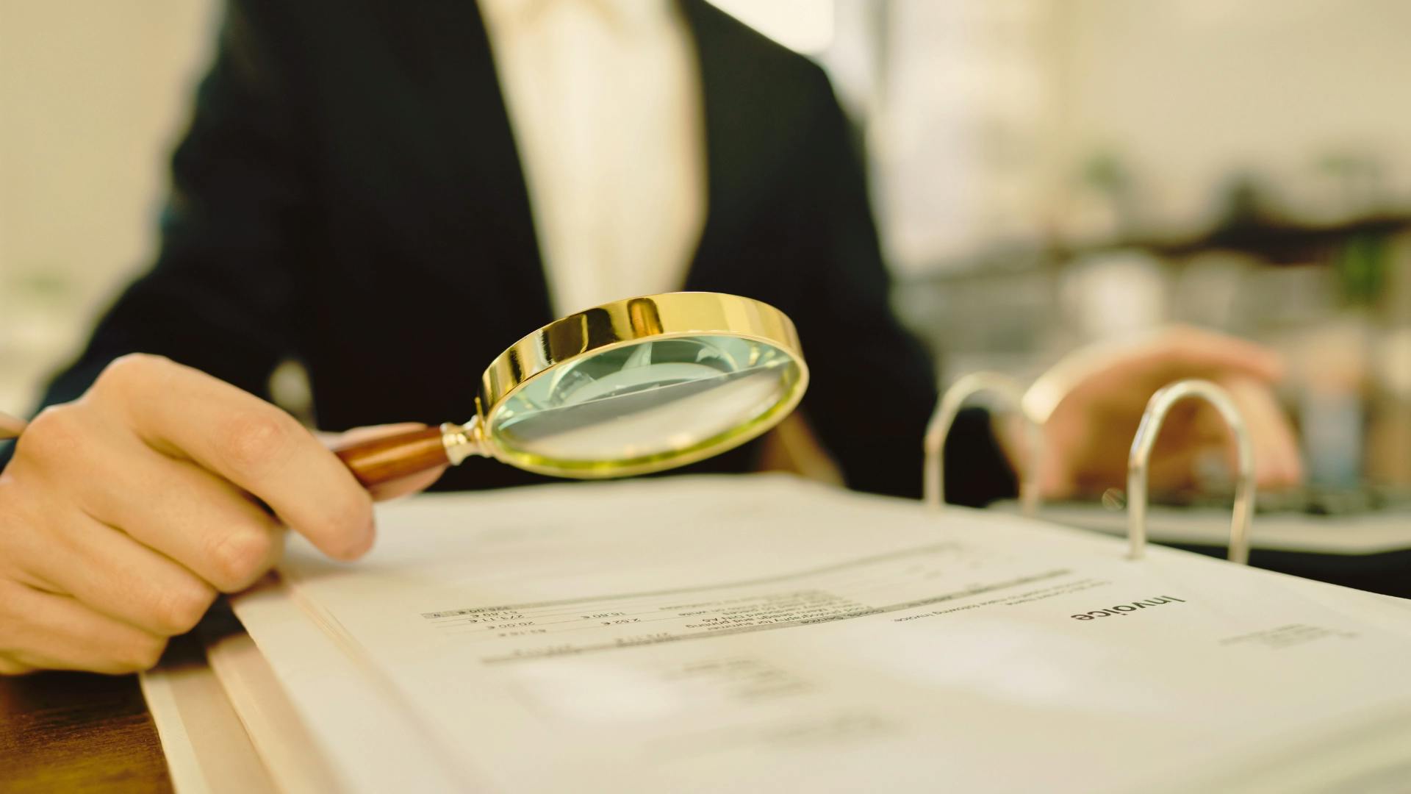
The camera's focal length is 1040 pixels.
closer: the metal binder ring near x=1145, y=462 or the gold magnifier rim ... the gold magnifier rim
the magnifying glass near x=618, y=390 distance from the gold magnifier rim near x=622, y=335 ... 3.4 centimeters
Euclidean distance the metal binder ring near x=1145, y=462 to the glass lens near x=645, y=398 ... 13.4 centimeters
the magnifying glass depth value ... 27.0 centimeters
